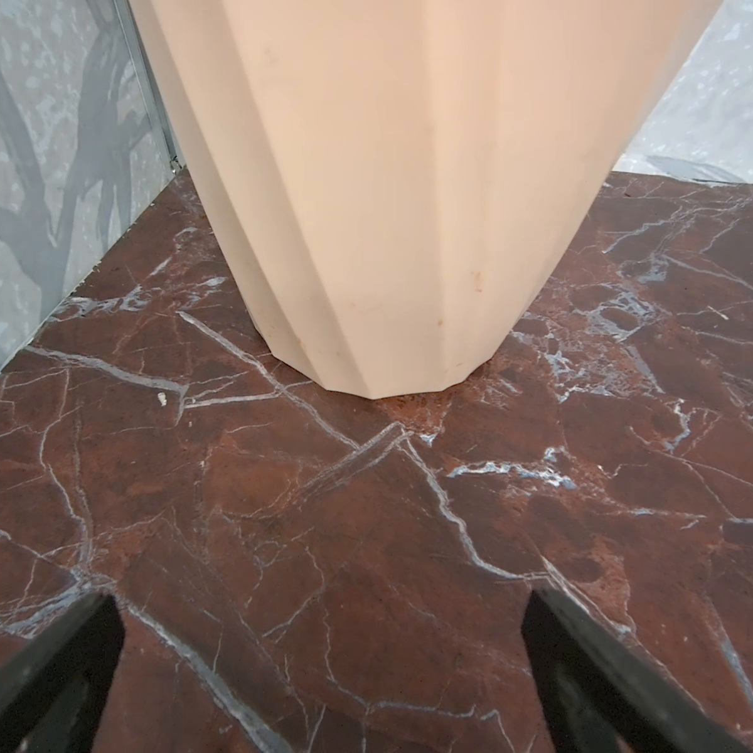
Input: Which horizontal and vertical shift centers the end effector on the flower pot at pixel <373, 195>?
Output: Right 1 cm, up 8 cm
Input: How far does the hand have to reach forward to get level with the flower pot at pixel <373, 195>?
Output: Roughly 6 cm
